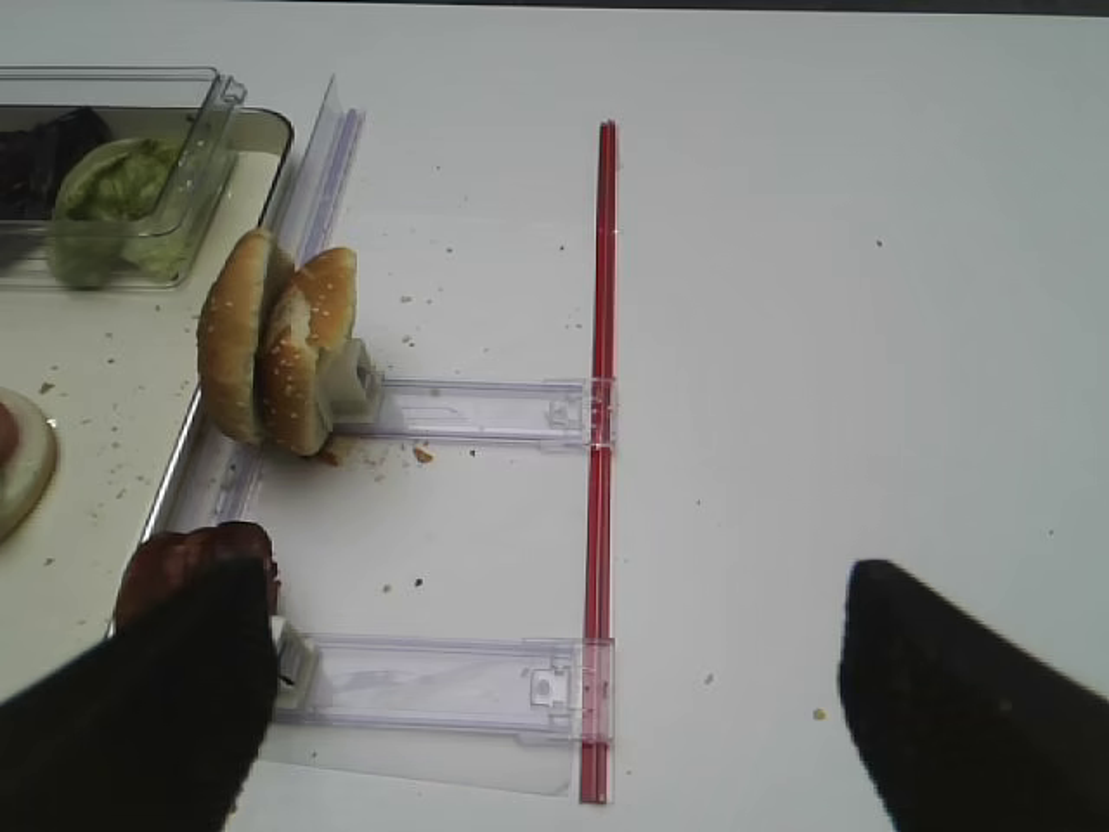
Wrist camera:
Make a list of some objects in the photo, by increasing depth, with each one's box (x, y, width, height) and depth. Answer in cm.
- round bread bun: [198, 229, 95, 216]; 32.2 cm
- clear plastic rail: [274, 619, 338, 123]; 33.1 cm
- round bread bun: [260, 248, 97, 208]; 33.7 cm
- red strip: [580, 121, 37, 683]; 34.6 cm
- round bread bun: [0, 388, 57, 153]; 37.6 cm
- clear plastic rail: [334, 376, 281, 73]; 41.0 cm
- metal tray: [0, 109, 295, 569]; 42.3 cm
- green lettuce: [47, 139, 140, 149]; 46.6 cm
- clear plastic container: [0, 68, 246, 220]; 46.8 cm

